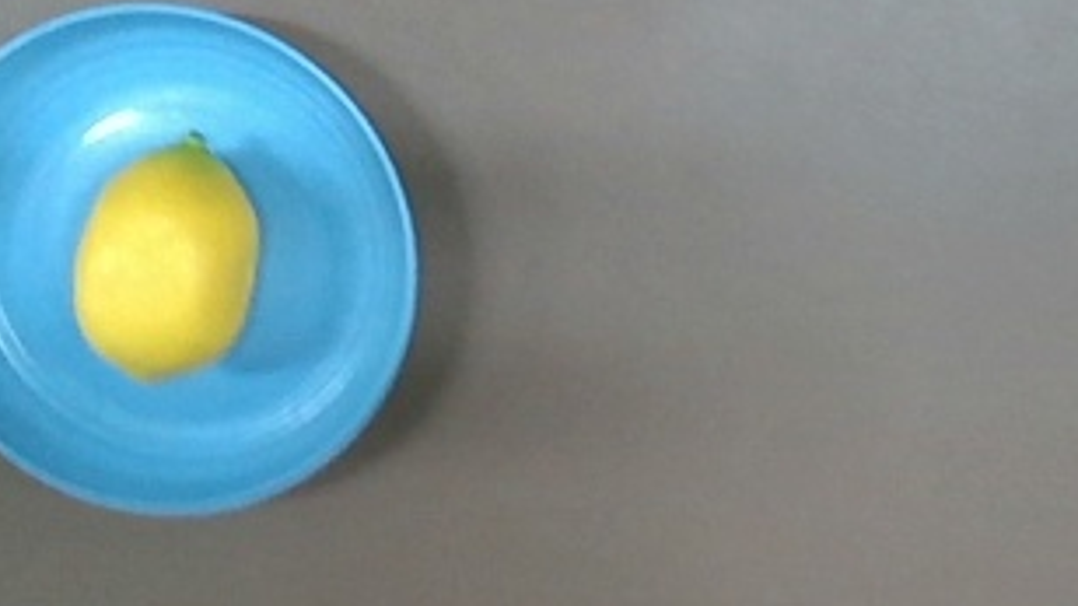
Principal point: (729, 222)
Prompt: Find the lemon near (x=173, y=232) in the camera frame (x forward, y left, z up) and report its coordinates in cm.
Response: (49.2, 20.3, -0.4)

